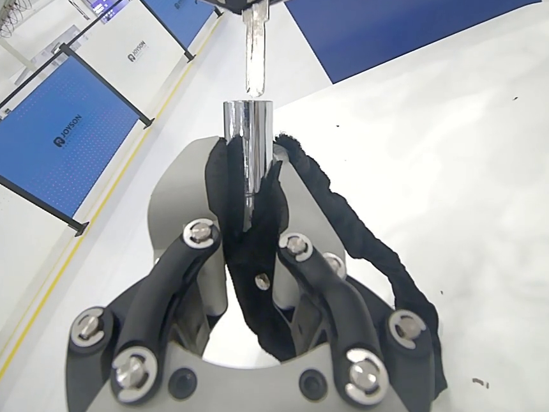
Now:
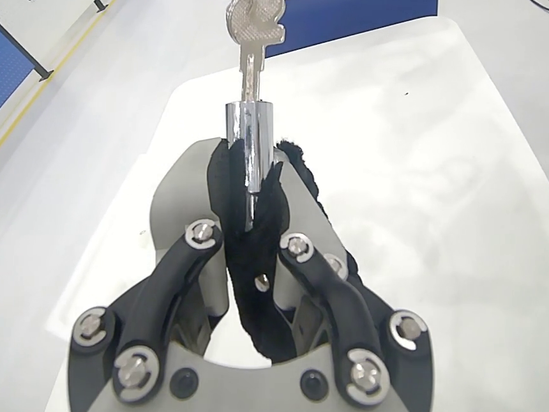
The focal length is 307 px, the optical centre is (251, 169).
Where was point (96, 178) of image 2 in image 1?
hidden
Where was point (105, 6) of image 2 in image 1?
[193, 56]
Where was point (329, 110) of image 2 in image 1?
[417, 129]
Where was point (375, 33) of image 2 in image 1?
[466, 34]
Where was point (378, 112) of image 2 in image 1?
[479, 126]
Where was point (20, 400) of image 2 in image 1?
out of view
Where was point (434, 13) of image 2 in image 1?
out of view
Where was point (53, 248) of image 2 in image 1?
hidden
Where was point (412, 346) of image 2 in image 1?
on the gripper
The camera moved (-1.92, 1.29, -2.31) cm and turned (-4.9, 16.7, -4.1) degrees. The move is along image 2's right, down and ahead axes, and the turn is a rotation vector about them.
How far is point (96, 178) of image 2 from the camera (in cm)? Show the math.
Match in image 1: hidden, so can't triangulate
Depth: about 171.5 cm
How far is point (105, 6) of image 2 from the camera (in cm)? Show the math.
Match in image 1: (193, 56)
Lens distortion: small
With the camera's turn undone = (193, 56) rotated by (4.9, -16.7, 4.1) degrees = (98, 3)
Disparity in x = 98 - 105 = -7 px, too small to triangulate
Depth: about 400.4 cm
